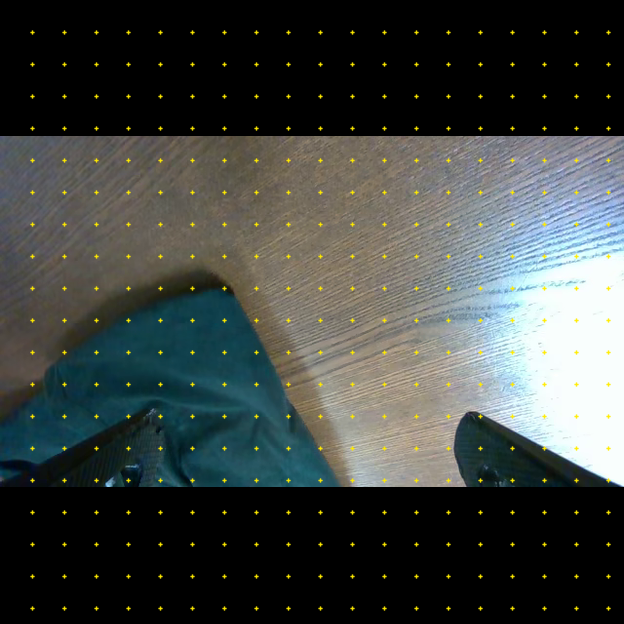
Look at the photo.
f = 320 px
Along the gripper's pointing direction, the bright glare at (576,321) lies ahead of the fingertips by 9.7 cm.
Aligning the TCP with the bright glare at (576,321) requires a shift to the right.
